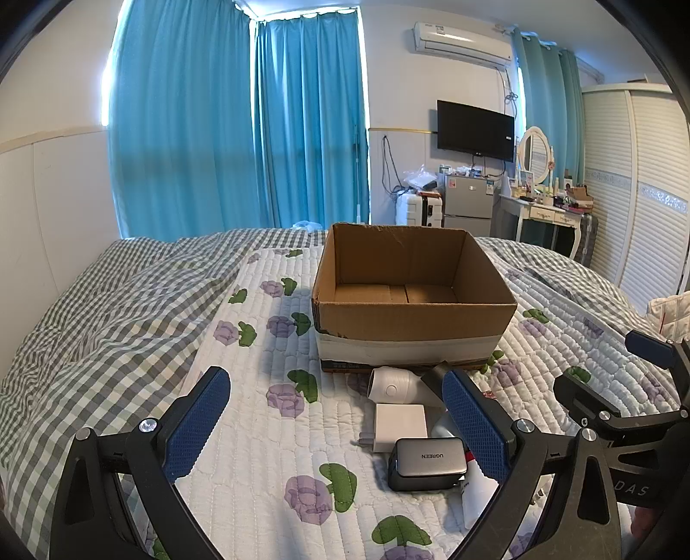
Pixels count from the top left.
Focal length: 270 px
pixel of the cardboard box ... (410, 293)
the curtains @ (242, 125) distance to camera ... 159.1 centimetres
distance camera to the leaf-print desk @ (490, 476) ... leaf-print desk not visible
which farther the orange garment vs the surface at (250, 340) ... can't see any orange garment
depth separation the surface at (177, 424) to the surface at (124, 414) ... 7.5 centimetres
